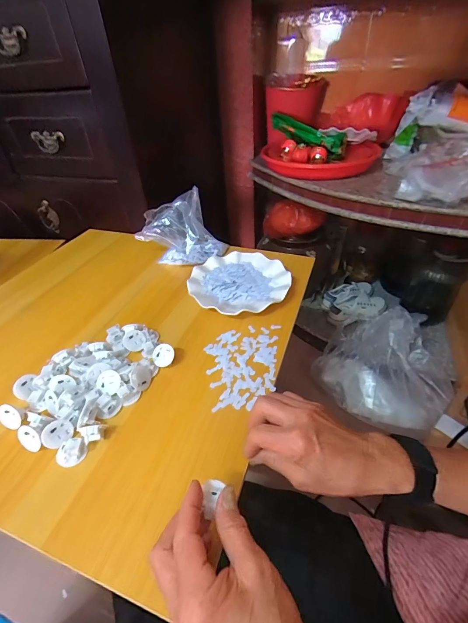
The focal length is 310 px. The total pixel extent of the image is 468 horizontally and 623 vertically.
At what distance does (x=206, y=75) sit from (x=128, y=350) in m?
0.93

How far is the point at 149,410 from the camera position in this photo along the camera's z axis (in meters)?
0.40

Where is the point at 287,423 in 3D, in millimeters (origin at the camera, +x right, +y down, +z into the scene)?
(52, 109, 303)

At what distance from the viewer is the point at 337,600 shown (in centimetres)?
38.3

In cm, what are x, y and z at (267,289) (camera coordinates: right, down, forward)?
(6.2, -3.9, 57.1)

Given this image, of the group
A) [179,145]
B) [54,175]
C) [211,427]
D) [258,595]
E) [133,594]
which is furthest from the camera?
[179,145]

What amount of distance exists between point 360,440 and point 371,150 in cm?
98.3

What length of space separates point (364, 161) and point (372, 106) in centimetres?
19.4

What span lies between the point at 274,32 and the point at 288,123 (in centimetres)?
32.1

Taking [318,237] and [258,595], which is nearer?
[258,595]

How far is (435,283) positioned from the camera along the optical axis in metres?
1.06

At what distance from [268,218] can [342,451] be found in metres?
0.99

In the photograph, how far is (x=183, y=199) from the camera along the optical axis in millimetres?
643

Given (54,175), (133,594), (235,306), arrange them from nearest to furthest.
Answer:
(133,594)
(235,306)
(54,175)

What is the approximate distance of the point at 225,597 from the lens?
0.665 feet

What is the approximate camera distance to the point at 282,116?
1051 millimetres

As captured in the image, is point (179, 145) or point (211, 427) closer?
point (211, 427)

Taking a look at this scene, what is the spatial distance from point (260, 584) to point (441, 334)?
1199 millimetres

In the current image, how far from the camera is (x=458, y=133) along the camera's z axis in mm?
762

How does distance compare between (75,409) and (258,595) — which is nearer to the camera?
(258,595)

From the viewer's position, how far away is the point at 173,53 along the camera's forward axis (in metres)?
0.95

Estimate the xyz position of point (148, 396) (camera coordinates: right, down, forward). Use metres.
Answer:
(-0.114, 0.113, 0.417)

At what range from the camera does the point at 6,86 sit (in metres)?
0.67
